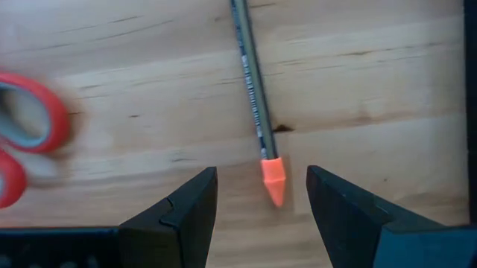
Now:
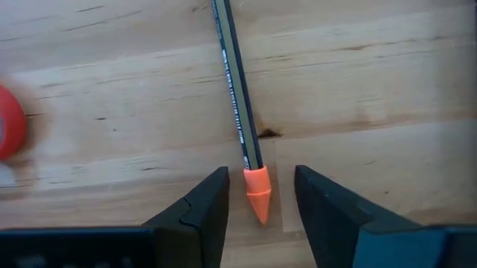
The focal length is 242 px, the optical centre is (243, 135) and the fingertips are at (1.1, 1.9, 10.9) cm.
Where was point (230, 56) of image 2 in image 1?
[250, 61]
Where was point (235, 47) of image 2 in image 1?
[254, 53]
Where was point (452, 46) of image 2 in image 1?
[444, 51]
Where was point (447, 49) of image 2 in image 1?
[439, 54]
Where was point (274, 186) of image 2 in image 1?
[287, 173]
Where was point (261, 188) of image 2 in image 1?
[276, 176]
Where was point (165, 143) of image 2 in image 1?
[192, 137]
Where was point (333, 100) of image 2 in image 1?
[339, 99]
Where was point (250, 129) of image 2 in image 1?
[267, 125]
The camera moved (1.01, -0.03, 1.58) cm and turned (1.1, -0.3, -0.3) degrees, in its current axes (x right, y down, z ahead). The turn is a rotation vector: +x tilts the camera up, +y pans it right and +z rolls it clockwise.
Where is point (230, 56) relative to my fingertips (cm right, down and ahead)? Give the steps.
Same point in image 1: (250, 61)
Lens distortion: small
Corrected for the turn = (250, 61) rotated by (-1.1, 0.3, 0.3) degrees = (252, 66)
Disparity in x = 252 − 230 = 22 px
Pixels from centre = 252 − 243 = 9 px
Depth = (focal length × move right − pixels from centre × move ahead) ÷ disparity = (242 × 1.01 − 9 × 1.58) ÷ 22 = (244.42 − 14.22) ÷ 22 = 230.2 ÷ 22 = 10.5 cm
Right of the camera = (x − centre x) × depth ÷ focal length = (230 − 243) × 10.5 ÷ 242 = -0.6 cm
Down from the camera = (y − centre y) × depth ÷ focal length = (56 − 135) × 10.5 ÷ 242 = -3.4 cm
From the fingertips = (right, down, depth) − fingertips = (-0.6, -3.4, 10.5) − (1.1, 1.9, 10.9) = (-1.7, -5.3, -0.4) cm
Between the fingers? no
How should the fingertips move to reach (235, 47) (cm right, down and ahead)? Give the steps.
Same point in image 1: (254, 53)
Lens distortion: small
Corrected for the turn = (254, 53) rotated by (-1.1, 0.3, 0.3) degrees = (256, 58)
Disparity in x = 256 − 235 = 21 px
Pixels from centre = 256 − 243 = 13 px
Depth = (focal length × move right − pixels from centre × move ahead) ÷ disparity = (242 × 1.01 − 13 × 1.58) ÷ 21 = (244.42 − 20.54) ÷ 21 = 223.88 ÷ 21 = 10.7 cm
Right of the camera = (x − centre x) × depth ÷ focal length = (235 − 243) × 10.7 ÷ 242 = -0.4 cm
Down from the camera = (y − centre y) × depth ÷ focal length = (47 − 135) × 10.7 ÷ 242 = -3.9 cm
From the fingertips = (right, down, depth) − fingertips = (-0.4, -3.9, 10.7) − (1.1, 1.9, 10.9) = (-1.5, -5.8, -0.2) cm
Between the fingers? no
